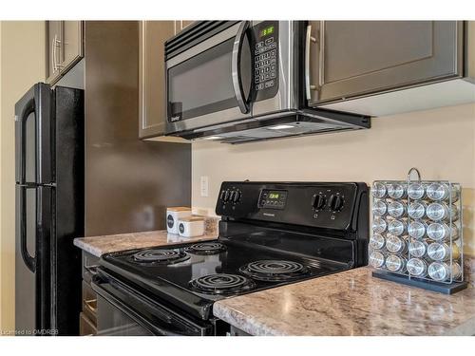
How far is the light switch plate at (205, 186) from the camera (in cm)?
201.5
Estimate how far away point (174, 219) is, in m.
1.89
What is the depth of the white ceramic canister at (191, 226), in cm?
180.9
